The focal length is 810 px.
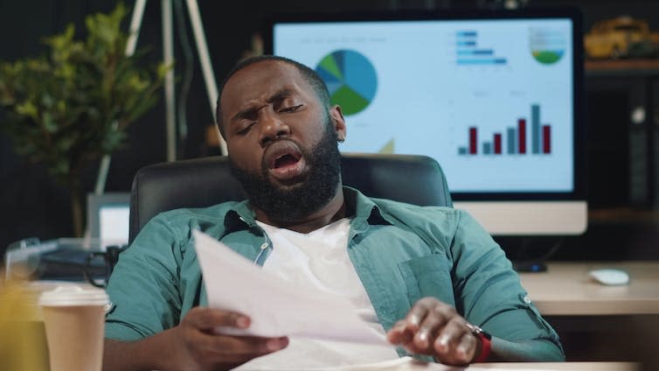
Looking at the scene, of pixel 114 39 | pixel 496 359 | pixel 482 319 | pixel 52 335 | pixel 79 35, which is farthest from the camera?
pixel 79 35

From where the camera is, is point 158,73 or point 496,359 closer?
point 496,359

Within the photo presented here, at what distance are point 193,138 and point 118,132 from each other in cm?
123

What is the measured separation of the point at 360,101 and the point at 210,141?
54.9 inches

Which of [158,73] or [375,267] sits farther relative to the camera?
[158,73]

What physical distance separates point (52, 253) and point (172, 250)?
85cm

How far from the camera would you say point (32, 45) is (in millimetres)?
3740

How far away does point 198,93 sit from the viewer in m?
4.00

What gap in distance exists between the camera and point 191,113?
3984mm

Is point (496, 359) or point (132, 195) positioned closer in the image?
point (496, 359)

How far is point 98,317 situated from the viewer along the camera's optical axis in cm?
75

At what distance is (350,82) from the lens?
2006mm

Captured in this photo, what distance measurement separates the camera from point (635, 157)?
10.6ft

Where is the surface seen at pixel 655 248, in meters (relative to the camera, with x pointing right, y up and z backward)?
(0.98, -0.19, -2.44)

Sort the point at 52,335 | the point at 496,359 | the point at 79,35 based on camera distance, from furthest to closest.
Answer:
the point at 79,35 > the point at 496,359 > the point at 52,335

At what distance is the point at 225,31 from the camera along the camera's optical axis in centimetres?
401

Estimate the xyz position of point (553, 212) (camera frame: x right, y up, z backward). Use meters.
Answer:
(0.55, -0.07, -1.98)

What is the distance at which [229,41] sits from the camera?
4008 mm

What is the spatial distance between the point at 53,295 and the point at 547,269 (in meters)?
1.58

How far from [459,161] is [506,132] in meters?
0.14

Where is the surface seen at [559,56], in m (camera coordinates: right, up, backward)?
(0.57, 0.32, -2.00)

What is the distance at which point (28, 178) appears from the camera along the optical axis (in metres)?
3.75

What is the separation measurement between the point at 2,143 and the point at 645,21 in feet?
11.6
